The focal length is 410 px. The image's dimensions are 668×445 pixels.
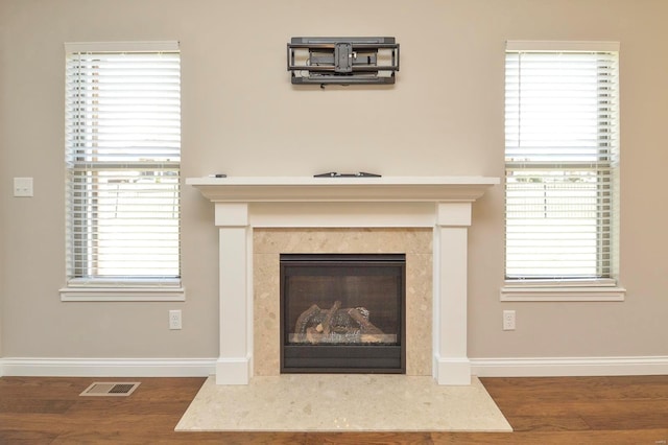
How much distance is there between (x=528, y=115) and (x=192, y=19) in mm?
2184

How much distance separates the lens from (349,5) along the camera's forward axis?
8.24ft

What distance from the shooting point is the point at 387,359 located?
254 cm

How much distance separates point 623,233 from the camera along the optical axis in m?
2.57

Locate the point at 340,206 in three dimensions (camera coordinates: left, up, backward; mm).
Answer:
(-41, 98, -2461)

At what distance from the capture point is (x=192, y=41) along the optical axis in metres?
2.52

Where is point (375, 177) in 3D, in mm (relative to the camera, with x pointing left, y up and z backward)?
(-239, 263, -2354)

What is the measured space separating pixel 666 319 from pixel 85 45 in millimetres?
4053

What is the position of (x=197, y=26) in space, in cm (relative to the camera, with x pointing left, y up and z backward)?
(84, 121, -252)

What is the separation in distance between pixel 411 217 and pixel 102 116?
6.70 ft

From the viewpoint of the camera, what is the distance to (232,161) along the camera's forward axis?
8.36 ft

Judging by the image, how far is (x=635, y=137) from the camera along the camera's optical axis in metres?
2.56

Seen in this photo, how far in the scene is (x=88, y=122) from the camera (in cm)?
257

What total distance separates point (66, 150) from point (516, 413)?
3047mm

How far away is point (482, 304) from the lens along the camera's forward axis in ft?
8.45

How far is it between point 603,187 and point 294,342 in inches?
86.7

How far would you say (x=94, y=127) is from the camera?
257 cm

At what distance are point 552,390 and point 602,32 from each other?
7.24ft
